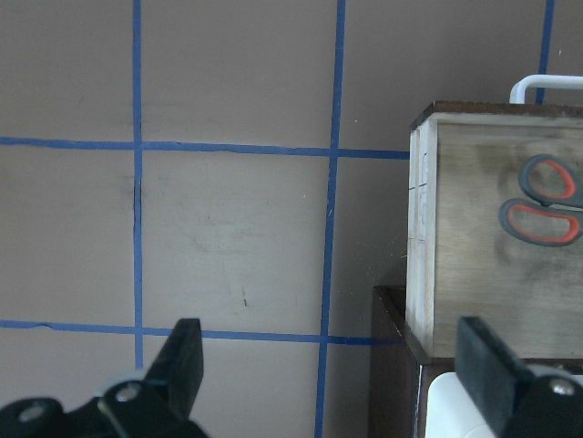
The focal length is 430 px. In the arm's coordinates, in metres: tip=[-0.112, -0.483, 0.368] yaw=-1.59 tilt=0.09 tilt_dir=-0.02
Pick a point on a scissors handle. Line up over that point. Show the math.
Scissors handle: at (513, 205)
Going straight down, the gripper lands at: (315, 213)
Offset right in the picture ≈ 0.189 m
Offset up in the picture ≈ 0.017 m
Picture right, in the arm's axes = (cos(yaw), sin(yaw)) = (cos(-1.59), sin(-1.59)) = (-0.019, -1.000)
Picture up, in the arm's axes = (-sin(yaw), cos(yaw)) = (1.000, -0.019)
Move = offset right * picture right + offset up * picture up = 0.189 * (-0.019, -1.000) + 0.017 * (1.000, -0.019) = (0.013, -0.189) m
Goal = tip + move = (-0.112, -0.483) + (0.013, -0.189) = (-0.099, -0.672) m
Length of the move = sqrt(0.013^2 + (-0.189)^2) = 0.189 m
Lined up already (within 0.02 m)? 0.189 >= 0.02, so no
